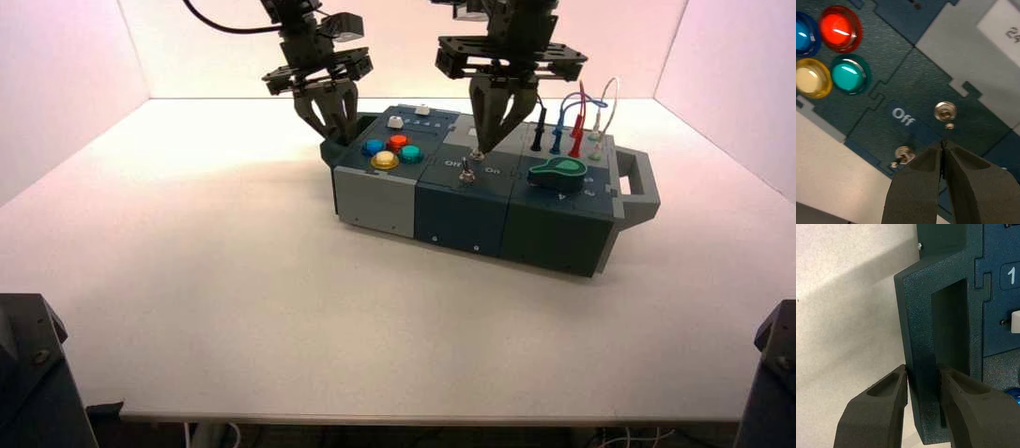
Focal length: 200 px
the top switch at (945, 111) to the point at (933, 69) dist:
3.4 cm
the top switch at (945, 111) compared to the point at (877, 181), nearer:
the top switch at (945, 111)
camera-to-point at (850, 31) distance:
14.7 cm
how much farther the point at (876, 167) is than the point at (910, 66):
4.0 cm
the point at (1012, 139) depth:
15.2 cm
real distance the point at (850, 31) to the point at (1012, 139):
14.9 cm
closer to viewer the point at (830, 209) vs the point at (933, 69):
the point at (933, 69)
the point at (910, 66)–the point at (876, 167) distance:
10.0 cm
